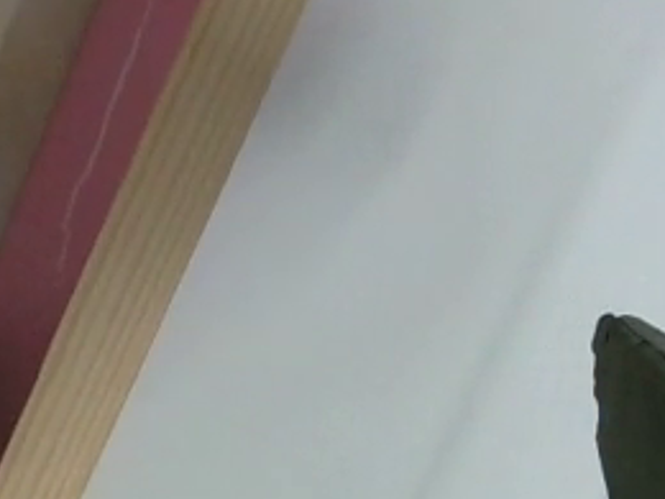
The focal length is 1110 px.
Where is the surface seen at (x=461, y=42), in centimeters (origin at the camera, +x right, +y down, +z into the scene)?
(2.2, -3.5, 18.7)

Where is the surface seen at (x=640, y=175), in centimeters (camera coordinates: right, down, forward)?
(6.6, -1.6, 24.1)

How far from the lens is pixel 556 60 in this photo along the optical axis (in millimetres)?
205

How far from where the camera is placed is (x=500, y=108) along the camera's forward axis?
20.1cm

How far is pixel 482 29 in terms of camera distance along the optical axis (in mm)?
189

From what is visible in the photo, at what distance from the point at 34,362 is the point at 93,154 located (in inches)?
1.10

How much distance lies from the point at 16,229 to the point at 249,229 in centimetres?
4.2

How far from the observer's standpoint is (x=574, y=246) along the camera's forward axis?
0.24 meters

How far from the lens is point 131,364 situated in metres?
0.15

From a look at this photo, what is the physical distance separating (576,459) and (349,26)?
155 mm

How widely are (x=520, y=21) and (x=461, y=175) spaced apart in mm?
29

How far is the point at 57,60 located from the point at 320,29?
4.3 cm

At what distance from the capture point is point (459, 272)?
0.22m

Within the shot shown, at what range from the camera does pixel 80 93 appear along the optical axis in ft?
0.46

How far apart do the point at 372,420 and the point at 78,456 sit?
8.1 centimetres

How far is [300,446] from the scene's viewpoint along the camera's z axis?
212 mm

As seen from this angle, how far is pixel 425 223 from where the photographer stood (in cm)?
20.4

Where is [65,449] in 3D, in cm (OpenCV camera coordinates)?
(-3.7, 2.7, 15.1)
